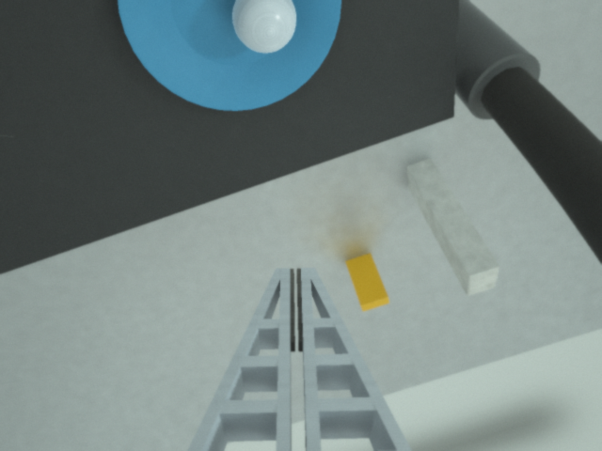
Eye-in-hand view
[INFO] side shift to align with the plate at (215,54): 7.6 cm left
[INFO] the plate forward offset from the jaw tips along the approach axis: 33.6 cm
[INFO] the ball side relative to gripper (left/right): left
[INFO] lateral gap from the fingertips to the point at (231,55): 6.0 cm left
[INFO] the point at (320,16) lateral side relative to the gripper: right
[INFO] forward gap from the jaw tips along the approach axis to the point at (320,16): 34.1 cm
